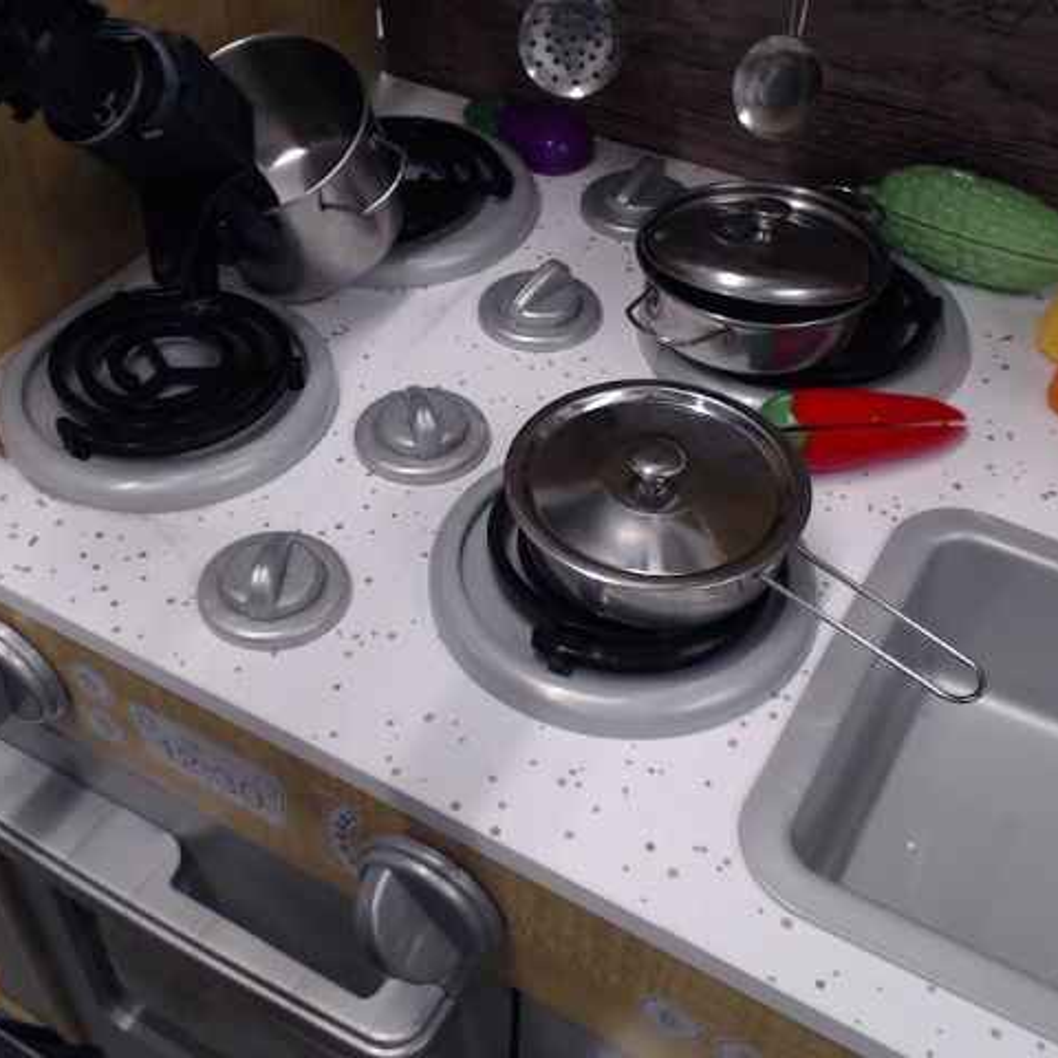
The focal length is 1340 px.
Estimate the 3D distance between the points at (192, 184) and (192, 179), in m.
0.003
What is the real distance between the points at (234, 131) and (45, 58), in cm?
7.4
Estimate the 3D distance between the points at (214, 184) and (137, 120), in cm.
4.5
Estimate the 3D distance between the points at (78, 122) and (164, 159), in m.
0.038
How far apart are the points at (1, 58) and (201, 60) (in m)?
0.076
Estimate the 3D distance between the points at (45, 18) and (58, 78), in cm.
2.0
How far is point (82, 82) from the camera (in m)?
0.439
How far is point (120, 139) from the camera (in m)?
0.457
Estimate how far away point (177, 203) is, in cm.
49.8
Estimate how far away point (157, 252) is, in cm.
49.7
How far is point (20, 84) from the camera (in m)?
0.429
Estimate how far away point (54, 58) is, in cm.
42.7
